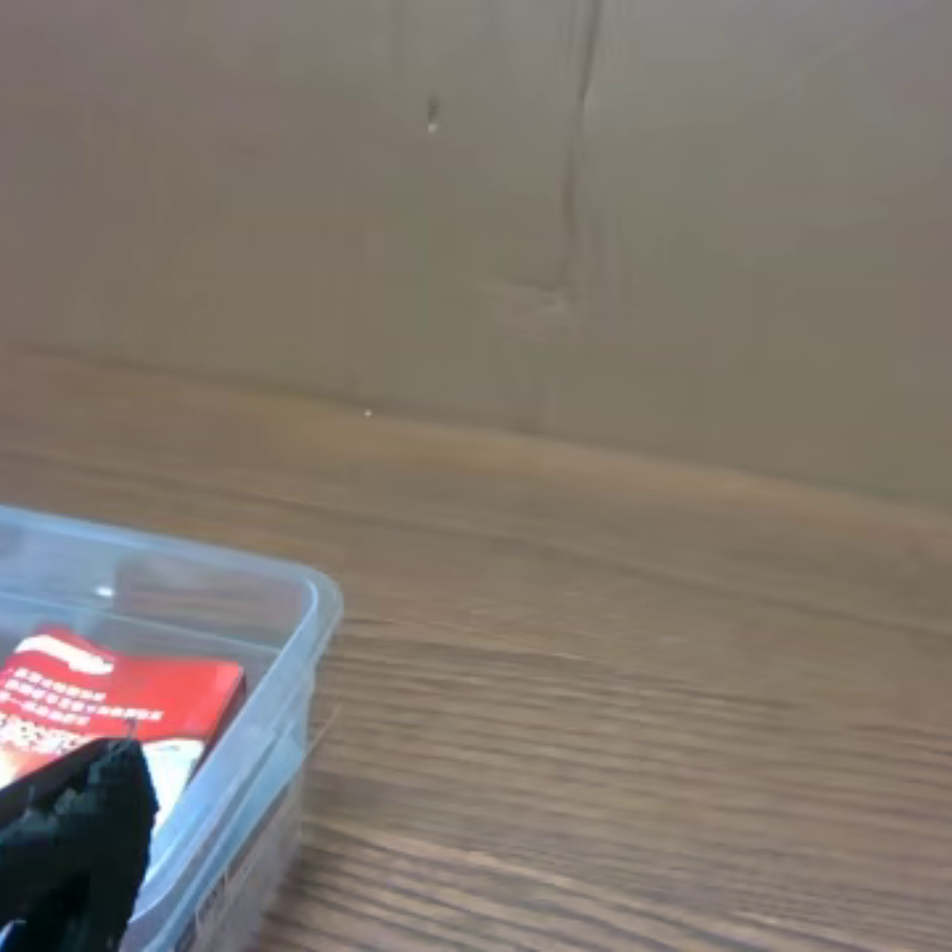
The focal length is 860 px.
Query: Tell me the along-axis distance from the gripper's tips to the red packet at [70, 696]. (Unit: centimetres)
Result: 13.2
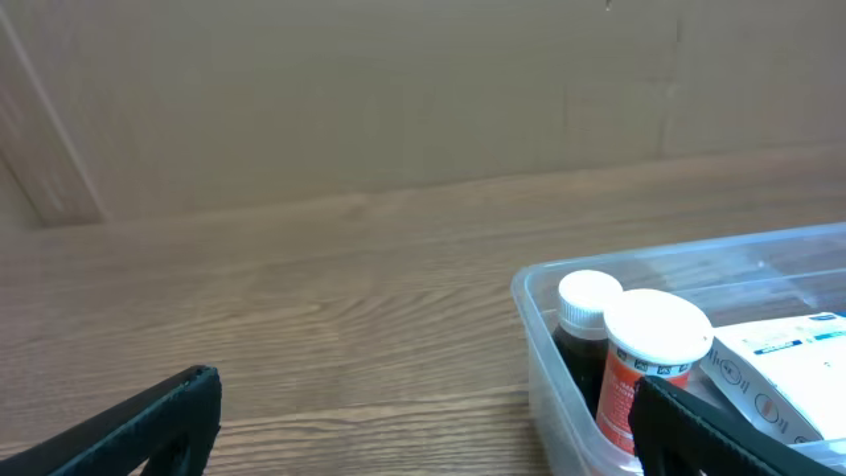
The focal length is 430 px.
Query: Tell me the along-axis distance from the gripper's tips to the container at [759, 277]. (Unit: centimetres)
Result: 16.2
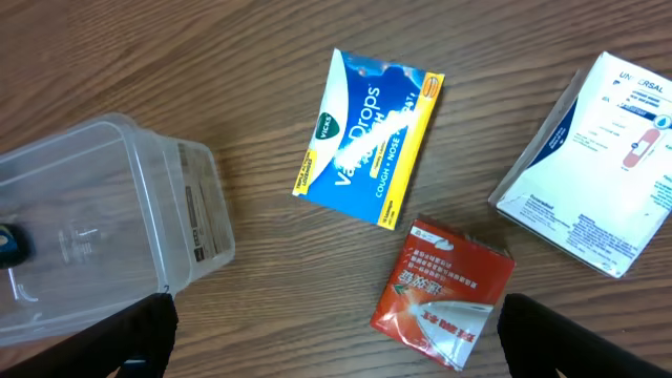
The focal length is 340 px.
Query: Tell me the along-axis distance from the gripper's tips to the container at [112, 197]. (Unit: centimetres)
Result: 23.7
